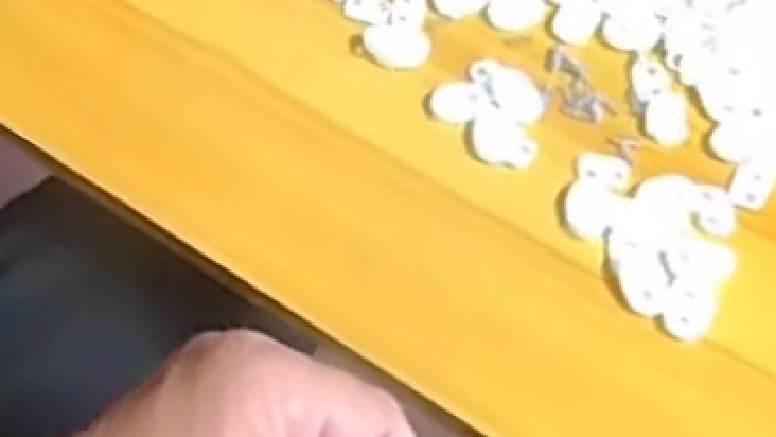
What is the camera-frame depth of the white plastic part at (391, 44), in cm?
54.9
